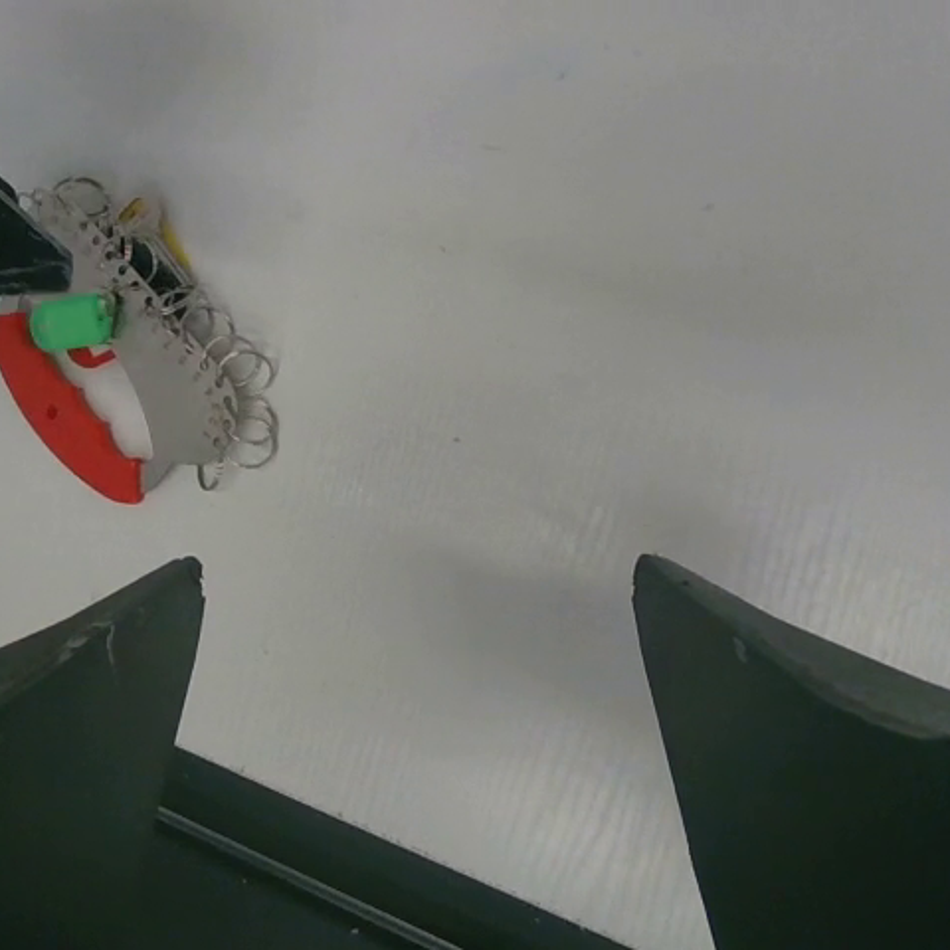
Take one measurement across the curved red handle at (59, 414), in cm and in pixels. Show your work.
Real span ≈ 2.8 cm
Edge pixels: (36, 433), (83, 396)
Span in pixels = sqrt((83 - 36)^2 + (433 - 396)^2) = 60 px
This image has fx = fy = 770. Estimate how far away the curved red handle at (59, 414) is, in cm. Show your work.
Distance = focal length * real span / span in pixels = 770 * 2.8 / 60 = 35.9 cm
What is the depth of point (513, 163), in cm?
29.4
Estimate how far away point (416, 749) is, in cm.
29.0
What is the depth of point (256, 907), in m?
0.302
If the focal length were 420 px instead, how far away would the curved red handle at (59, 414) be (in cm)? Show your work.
Distance = focal length * real span / span in pixels = 420 * 2.8 / 60 = 19.6 cm
